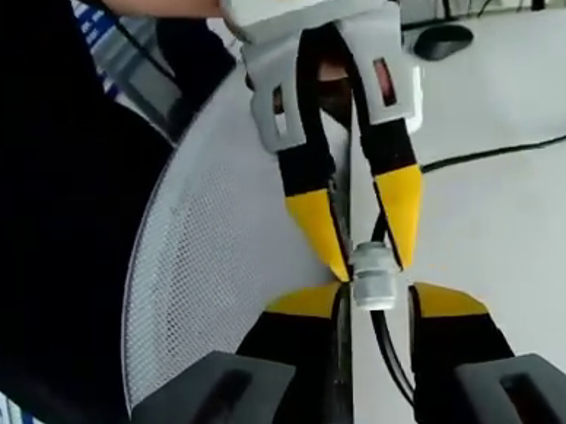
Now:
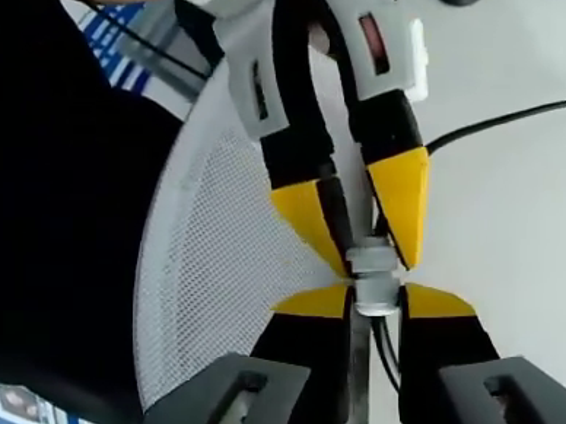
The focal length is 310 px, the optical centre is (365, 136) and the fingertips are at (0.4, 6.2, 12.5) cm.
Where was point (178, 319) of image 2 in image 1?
[166, 320]
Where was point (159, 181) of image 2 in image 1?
[156, 188]
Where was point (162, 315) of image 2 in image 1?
[152, 315]
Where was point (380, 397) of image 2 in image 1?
[362, 395]
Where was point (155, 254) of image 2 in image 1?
[147, 256]
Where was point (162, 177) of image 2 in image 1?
[157, 186]
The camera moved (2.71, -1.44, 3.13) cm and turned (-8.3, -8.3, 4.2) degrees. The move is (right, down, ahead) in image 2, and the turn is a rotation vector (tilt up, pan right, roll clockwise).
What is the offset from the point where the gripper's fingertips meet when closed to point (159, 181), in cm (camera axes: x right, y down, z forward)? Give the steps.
Same point in image 1: (156, 188)
Lens distortion: significant, but it mostly cancels in the depth
Without the rotation = (156, 188) rotated by (8.3, 8.3, -4.2) degrees = (221, 152)
Parallax in x = 221 - 159 = 62 px
Pixels from centre = 221 - 365 = -144 px
Depth = (focal length · move right - pixels from centre · move ahead) / parallax = (310 · 2.71 - (-144) · 3.13) / 62 = (840.1 - (-450.72)) / 62 = 1290.82 / 62 = 20.8 cm
Right of the camera ≈ -16.6 cm
Down from the camera ≈ 3.6 cm
Offset = (right, down, depth) - fingertips = (-16.6, 3.6, 20.8) - (0.4, 6.2, 12.5) = (-17.0, -2.6, 8.3) cm
Would closing now pinch that exact spot? no
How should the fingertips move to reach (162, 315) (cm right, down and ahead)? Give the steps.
Same point in image 1: (152, 315)
Lens distortion: too large to triangulate
Depth by eye ≈ 15.7 cm
Right of the camera ≈ -14.5 cm
Down from the camera ≈ 12.8 cm
Offset = (right, down, depth) - fingertips = (-14.5, 12.8, 15.7) - (0.4, 6.2, 12.5) = (-14.9, 6.6, 3.2) cm
Would closing now pinch that exact spot? no
